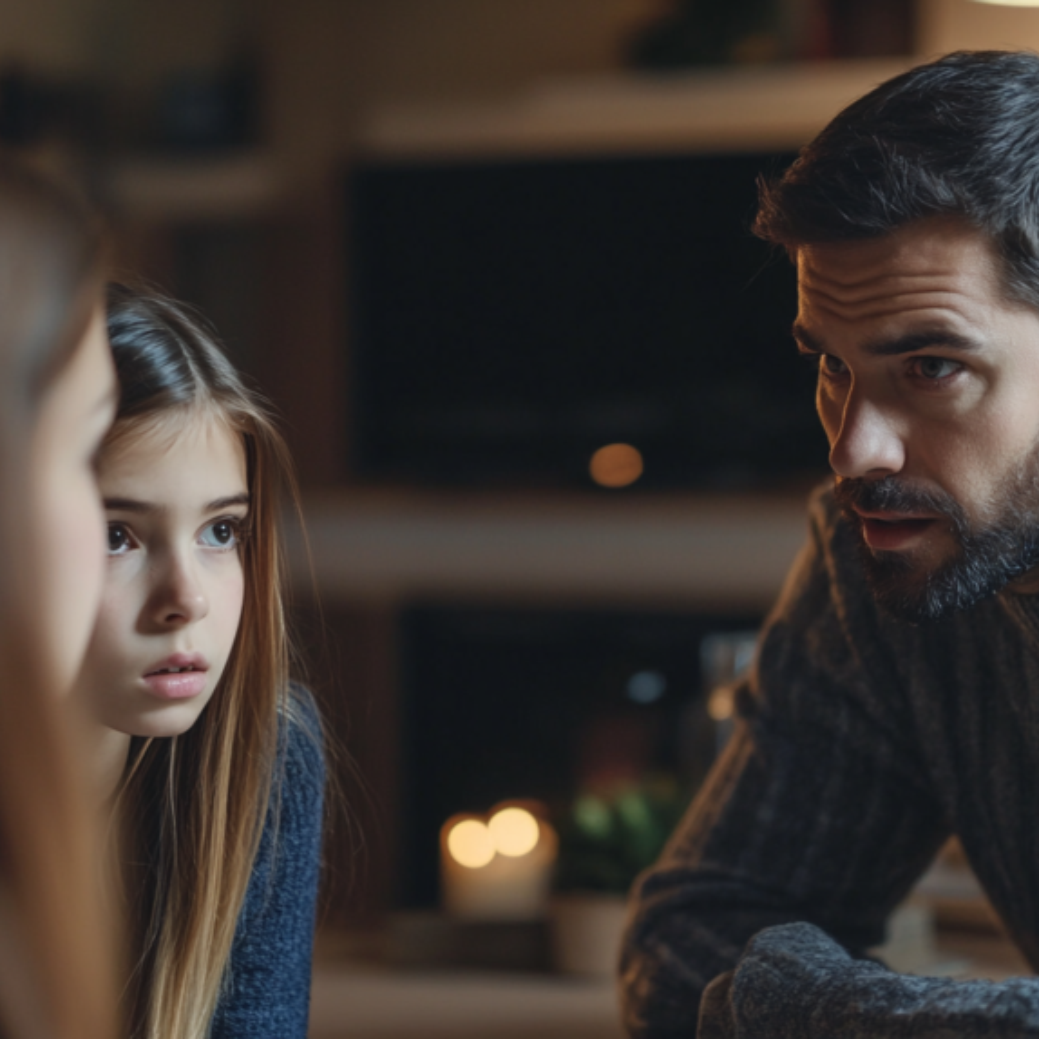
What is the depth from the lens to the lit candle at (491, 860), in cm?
150.5
